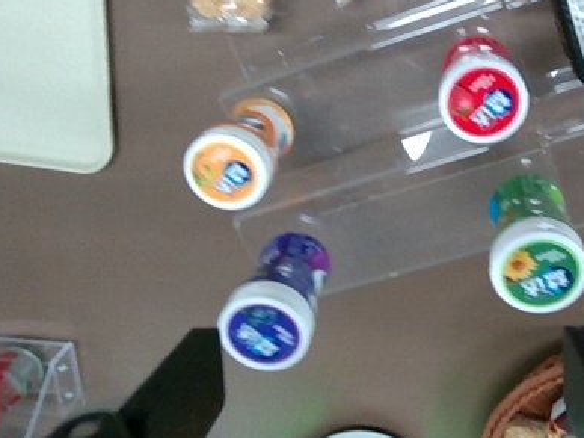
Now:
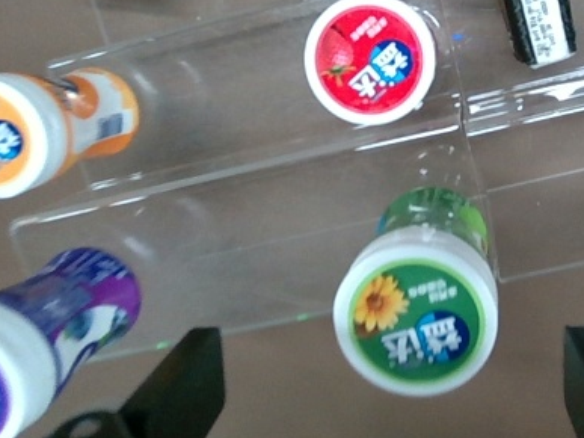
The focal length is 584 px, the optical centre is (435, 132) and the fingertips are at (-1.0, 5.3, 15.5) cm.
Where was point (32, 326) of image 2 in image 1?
[296, 291]
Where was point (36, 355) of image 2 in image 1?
[305, 308]
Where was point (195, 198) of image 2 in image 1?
[361, 194]
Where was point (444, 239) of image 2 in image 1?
[554, 225]
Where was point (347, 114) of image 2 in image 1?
[469, 137]
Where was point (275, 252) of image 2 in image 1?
[418, 224]
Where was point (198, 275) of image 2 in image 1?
[367, 242]
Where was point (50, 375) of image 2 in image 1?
[311, 316]
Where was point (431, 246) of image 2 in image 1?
[548, 231]
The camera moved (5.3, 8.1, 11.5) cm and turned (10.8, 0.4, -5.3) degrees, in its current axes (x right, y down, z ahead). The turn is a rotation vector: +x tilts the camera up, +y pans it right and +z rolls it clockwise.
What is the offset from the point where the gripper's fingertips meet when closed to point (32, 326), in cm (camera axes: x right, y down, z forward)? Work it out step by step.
In image 1: (296, 291)
Lens distortion: small
Without the rotation = (296, 291) rotated by (-10.8, -0.4, 5.3) degrees = (261, 402)
Disparity in x = 261 − 32 = 229 px
Pixels from centre = 261 − 435 = -174 px
Depth = (focal length × move right − pixels from centre × move ahead) / disparity = (584 × 5.3 − (-174) × 11.5) / 229 = (3095.2 − (-2001)) / 229 = 5096.2 / 229 = 22.3 cm
Right of the camera ≈ -15.6 cm
Down from the camera ≈ 7.5 cm
From the fingertips = (right, down, depth) − fingertips = (-15.6, 7.5, 22.3) − (-1.0, 5.3, 15.5) = (-14.6, 2.2, 6.8) cm
Between the fingers? no
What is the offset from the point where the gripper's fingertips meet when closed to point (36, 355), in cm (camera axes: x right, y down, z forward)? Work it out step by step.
In image 1: (305, 308)
Lens distortion: small
Without the rotation = (305, 308) rotated by (-10.8, -0.4, 5.3) degrees = (268, 423)
Disparity in x = 268 − 36 = 232 px
Pixels from centre = 268 − 435 = -167 px
Depth = (focal length × move right − pixels from centre × move ahead) / disparity = (584 × 5.3 − (-167) × 11.5) / 232 = (3095.2 − (-1920.5)) / 232 = 5015.7 / 232 = 21.6 cm
Right of the camera ≈ -14.9 cm
Down from the camera ≈ 8.4 cm
From the fingertips = (right, down, depth) − fingertips = (-14.9, 8.4, 21.6) − (-1.0, 5.3, 15.5) = (-13.9, 3.1, 6.1) cm
Between the fingers? no
